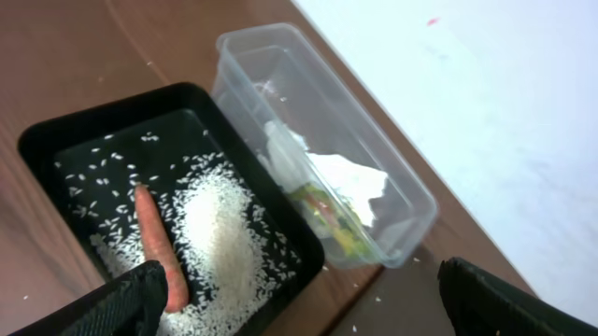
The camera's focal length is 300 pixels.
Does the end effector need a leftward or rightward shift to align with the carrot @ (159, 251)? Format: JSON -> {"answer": "left"}
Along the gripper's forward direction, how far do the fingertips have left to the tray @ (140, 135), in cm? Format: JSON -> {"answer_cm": 25.6}
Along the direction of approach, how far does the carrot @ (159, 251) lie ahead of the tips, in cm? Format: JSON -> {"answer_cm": 14.4}
